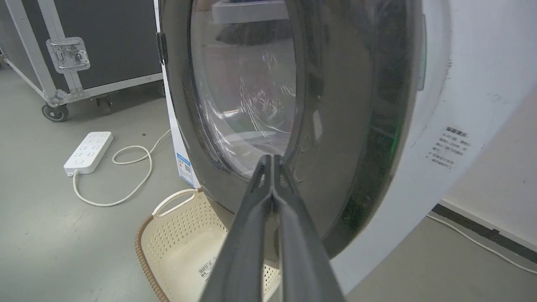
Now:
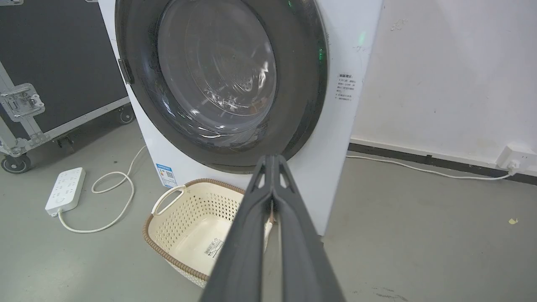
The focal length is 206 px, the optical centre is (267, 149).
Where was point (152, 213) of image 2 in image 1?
[152, 214]
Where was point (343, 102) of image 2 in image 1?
[438, 167]
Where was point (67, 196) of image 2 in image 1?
[87, 159]
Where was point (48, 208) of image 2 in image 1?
[66, 166]
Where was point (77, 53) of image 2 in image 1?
[133, 16]
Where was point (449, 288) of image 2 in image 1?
out of view
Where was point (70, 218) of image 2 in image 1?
[83, 183]
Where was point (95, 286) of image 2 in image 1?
[80, 269]
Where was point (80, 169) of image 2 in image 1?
[109, 134]
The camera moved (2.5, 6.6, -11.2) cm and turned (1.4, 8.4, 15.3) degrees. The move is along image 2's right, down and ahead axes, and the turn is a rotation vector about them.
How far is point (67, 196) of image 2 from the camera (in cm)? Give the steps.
Same point in image 1: (87, 159)
Lens distortion: too large to triangulate
Estimated depth ≈ 75.1 cm
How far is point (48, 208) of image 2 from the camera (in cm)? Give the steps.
Same point in image 1: (66, 166)
Lens distortion: too large to triangulate
Estimated depth ≈ 70.2 cm
